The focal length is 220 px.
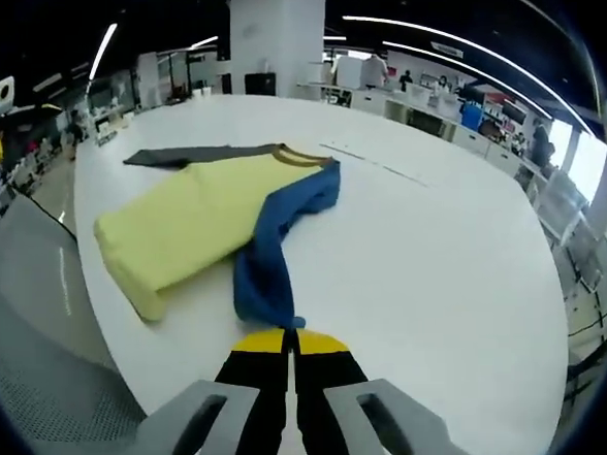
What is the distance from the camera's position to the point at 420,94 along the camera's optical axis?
5.550 ft

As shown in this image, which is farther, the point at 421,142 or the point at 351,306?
the point at 421,142

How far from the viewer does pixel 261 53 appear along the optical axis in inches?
88.86

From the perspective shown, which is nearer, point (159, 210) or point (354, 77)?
point (159, 210)

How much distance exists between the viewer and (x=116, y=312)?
0.549ft

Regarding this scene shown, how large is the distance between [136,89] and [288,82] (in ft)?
15.49

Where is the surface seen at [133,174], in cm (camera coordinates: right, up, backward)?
(-41.3, 13.4, -40.6)

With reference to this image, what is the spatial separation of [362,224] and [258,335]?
0.24 metres

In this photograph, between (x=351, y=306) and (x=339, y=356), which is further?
(x=351, y=306)

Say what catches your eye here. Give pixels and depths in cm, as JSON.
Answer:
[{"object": "white table", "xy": [420, 254], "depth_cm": 26.8}]

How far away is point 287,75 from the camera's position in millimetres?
2422

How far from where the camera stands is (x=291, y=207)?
0.29 m

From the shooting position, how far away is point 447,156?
61.5 centimetres

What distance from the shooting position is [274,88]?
8.075ft

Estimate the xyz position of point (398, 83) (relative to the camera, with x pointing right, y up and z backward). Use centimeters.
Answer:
(267.6, 398.1, -463.6)

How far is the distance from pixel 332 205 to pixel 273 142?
29.6 cm

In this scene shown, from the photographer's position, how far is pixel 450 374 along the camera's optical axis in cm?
14.4

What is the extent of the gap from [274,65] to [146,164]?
2736 millimetres
